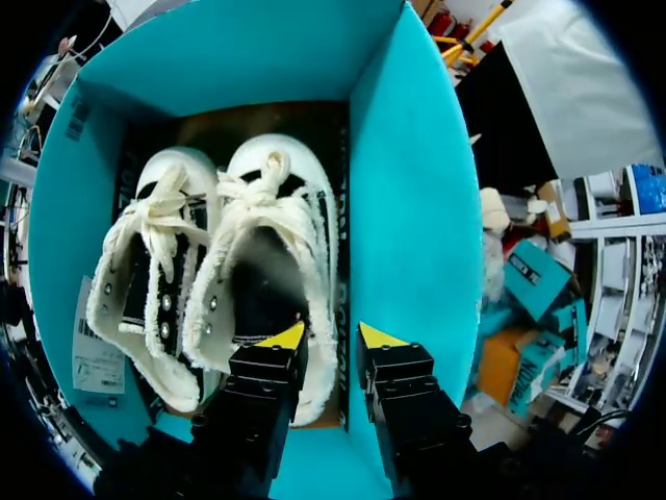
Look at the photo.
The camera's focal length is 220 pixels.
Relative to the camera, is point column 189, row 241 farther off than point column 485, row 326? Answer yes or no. no
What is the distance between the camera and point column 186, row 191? about 142 millimeters
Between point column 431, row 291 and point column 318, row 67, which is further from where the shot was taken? point column 318, row 67
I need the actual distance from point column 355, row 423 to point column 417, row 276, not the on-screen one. about 174 millimeters
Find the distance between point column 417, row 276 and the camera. about 101 millimeters
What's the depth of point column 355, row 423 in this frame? about 165 millimeters
